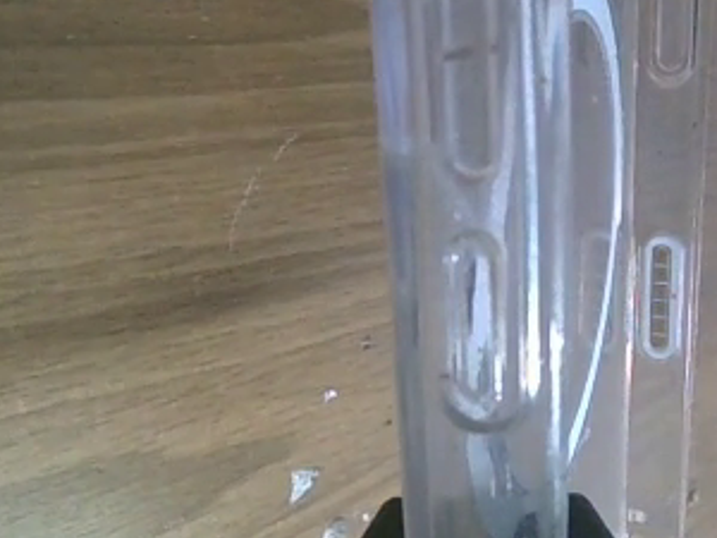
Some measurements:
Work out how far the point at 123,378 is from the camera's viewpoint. 15.3 centimeters
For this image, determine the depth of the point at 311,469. 18.2 centimeters
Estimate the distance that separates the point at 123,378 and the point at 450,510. 9.6 centimeters
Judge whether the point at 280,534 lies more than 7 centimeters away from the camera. Yes
